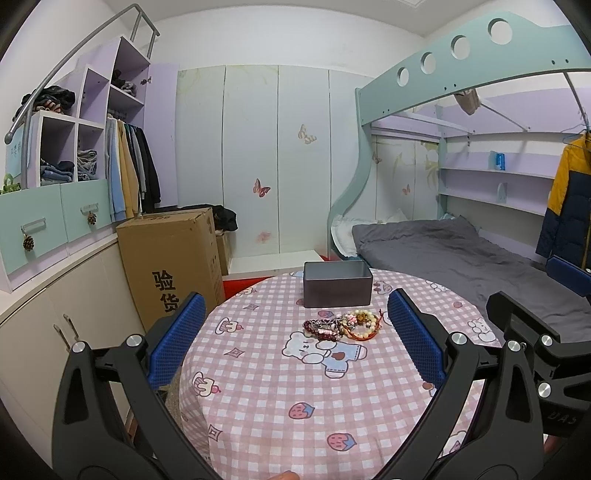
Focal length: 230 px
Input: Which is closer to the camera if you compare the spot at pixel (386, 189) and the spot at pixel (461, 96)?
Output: The spot at pixel (461, 96).
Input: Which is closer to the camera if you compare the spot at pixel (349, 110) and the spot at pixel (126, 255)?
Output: The spot at pixel (126, 255).
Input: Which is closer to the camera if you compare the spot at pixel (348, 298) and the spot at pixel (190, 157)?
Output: The spot at pixel (348, 298).
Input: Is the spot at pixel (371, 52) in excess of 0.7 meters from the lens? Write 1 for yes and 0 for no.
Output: 1
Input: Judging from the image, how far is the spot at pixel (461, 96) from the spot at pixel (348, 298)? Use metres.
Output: Approx. 0.98 meters.
